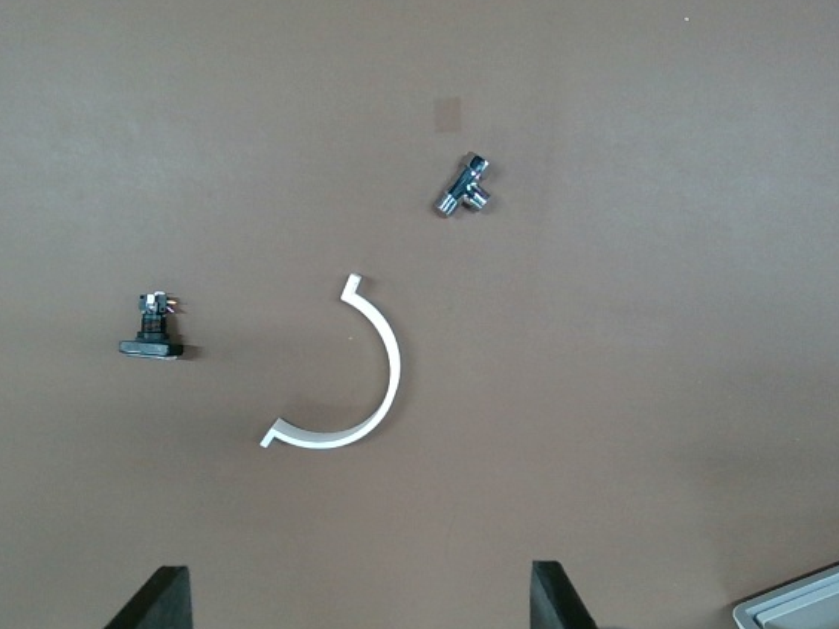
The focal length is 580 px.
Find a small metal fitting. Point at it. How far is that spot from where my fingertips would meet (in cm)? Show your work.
Where the fingertips would meet: at (364, 576), depth ≈ 16.4 cm
Small metal fitting: at (463, 192), depth ≈ 51.9 cm
Forward = object depth − fingertip depth = 51.9 − 16.4 = 35.5 cm
Right of the fingertips ≈ 6.7 cm
Down from the fingertips ≈ -21.2 cm
Total distance = √(forward² + right² + down²) = √(35.5² + 6.7² + (-21.2)²) = 41.9 cm
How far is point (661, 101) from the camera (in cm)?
50.2
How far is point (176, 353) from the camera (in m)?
0.569
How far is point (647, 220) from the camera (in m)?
0.522
